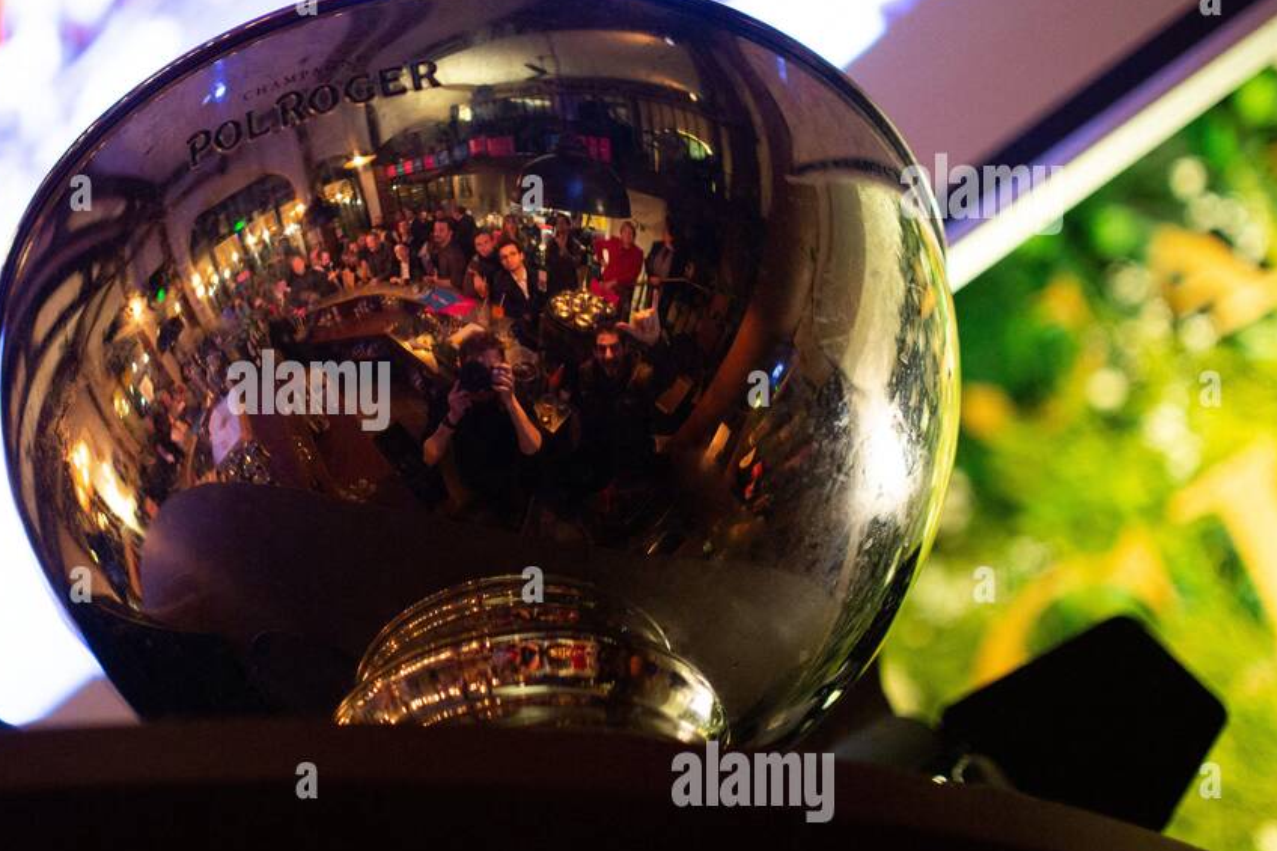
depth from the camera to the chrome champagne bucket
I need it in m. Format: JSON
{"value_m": 1.116}
